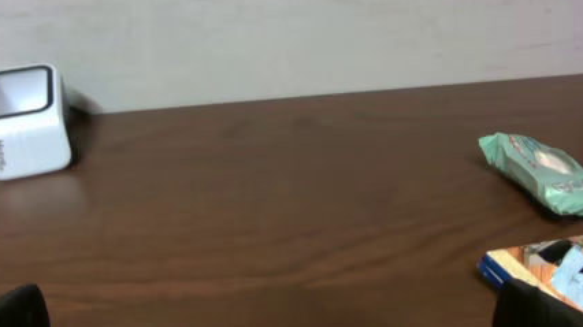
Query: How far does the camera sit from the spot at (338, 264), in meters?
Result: I'd say 0.342 meters.
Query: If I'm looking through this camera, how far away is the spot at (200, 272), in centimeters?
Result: The depth is 33.7 centimeters.
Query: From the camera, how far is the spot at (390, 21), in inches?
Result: Estimated at 22.9 inches.
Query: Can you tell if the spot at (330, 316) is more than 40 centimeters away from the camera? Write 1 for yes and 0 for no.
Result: 0
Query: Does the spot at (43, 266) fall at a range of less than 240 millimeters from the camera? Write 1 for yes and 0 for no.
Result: 0
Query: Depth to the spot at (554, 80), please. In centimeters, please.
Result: Maybe 64.5 centimeters.
